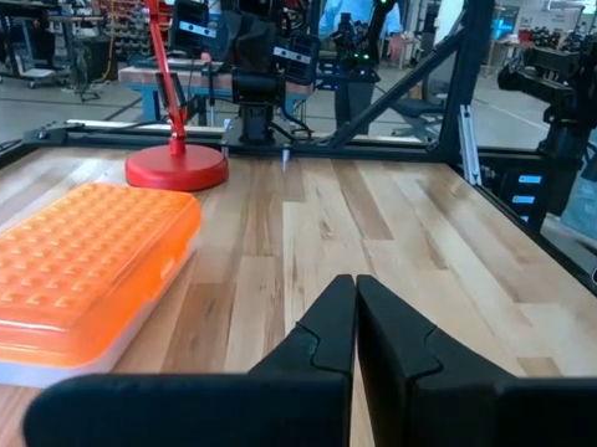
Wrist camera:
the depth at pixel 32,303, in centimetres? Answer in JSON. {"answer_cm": 26}
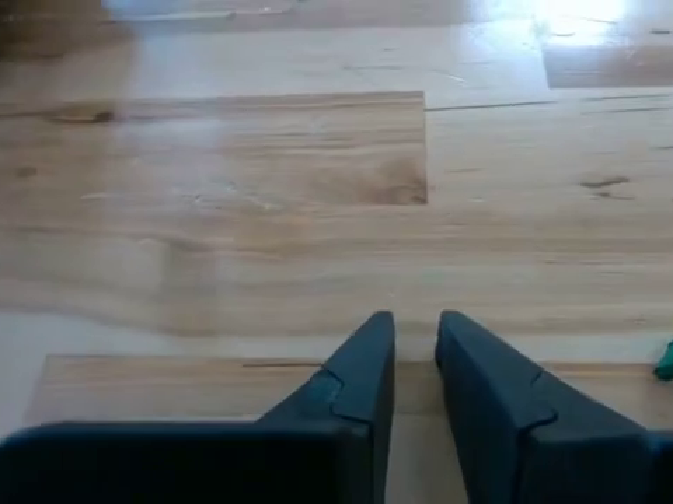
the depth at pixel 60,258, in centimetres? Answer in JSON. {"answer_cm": 13}
